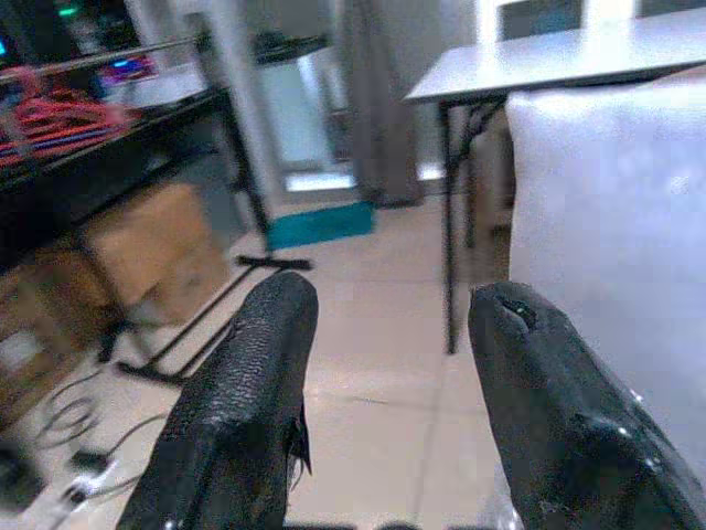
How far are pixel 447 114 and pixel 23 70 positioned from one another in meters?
0.90

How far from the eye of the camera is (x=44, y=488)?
1.08 meters

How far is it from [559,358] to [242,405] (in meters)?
0.05

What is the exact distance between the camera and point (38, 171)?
1001 mm

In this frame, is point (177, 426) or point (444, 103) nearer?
point (177, 426)

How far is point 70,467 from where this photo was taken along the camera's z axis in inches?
44.03

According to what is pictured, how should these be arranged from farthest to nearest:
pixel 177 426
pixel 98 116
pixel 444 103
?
pixel 98 116 → pixel 444 103 → pixel 177 426

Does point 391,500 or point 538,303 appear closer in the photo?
point 538,303

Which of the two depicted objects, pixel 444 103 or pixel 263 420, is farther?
pixel 444 103

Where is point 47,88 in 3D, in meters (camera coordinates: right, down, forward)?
(-0.719, -0.403, 1.020)

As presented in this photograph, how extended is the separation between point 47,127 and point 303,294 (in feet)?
3.98

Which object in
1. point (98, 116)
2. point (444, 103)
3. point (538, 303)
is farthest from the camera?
point (98, 116)

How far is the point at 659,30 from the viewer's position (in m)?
0.99

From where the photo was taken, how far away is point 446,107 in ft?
3.00

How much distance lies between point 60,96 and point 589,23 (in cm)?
139.8

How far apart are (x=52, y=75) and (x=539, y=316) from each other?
4.255ft

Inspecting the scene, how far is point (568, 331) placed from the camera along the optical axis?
0.240 ft

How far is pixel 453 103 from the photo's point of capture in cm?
91.0

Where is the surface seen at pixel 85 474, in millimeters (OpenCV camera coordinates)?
(-636, 485, 1027)

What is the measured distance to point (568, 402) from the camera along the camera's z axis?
0.202ft

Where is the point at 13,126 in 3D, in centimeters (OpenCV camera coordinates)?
(-74.2, -29.5, 94.9)

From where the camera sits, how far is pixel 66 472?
110.5cm

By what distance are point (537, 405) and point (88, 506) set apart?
1266 millimetres
